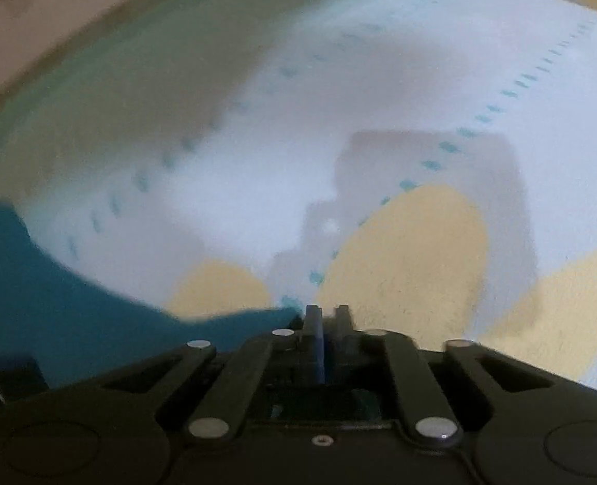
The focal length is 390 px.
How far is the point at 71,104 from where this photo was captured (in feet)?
1.25

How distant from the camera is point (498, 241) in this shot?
0.16m

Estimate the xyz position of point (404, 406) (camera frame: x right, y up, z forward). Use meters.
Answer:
(0.018, -0.029, 0.062)

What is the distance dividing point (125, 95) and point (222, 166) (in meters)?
0.20

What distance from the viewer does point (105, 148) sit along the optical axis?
0.977ft

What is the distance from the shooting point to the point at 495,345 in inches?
5.37

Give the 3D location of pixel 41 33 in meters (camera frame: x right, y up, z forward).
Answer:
(-0.373, 0.290, 0.403)

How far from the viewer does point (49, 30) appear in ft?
1.34

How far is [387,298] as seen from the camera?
16.2 centimetres

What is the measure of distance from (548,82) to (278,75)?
20.6cm

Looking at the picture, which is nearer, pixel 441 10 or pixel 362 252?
pixel 362 252

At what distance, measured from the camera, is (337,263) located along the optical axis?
17.8cm

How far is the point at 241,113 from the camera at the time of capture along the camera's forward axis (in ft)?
0.89

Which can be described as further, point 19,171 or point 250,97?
point 19,171

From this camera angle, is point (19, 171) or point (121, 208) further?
point (19, 171)

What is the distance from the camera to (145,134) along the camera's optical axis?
291 mm

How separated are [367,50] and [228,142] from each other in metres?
0.14

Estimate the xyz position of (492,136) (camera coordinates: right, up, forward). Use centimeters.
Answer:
(11.1, 6.1, 19.7)

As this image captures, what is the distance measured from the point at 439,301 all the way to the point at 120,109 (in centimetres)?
33.1

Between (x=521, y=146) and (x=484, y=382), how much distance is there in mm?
171

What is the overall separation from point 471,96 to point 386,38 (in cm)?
10.9

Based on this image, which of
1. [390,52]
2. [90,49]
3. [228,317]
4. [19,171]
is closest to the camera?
[228,317]

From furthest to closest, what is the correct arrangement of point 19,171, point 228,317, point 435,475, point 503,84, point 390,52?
point 19,171 → point 390,52 → point 503,84 → point 228,317 → point 435,475
